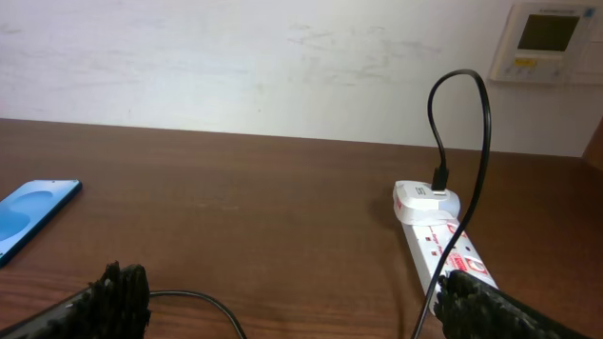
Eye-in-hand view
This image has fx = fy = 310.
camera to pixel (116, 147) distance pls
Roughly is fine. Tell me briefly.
Depth: 22 inches.

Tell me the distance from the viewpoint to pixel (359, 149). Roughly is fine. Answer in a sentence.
Pixel (359, 149) sits about 23 inches away.

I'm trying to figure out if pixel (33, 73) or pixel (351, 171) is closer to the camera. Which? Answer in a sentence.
Pixel (351, 171) is in front.

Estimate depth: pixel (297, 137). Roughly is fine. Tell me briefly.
About 25 inches from the camera.

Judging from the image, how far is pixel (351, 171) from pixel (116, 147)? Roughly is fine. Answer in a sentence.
They're about 17 inches apart.

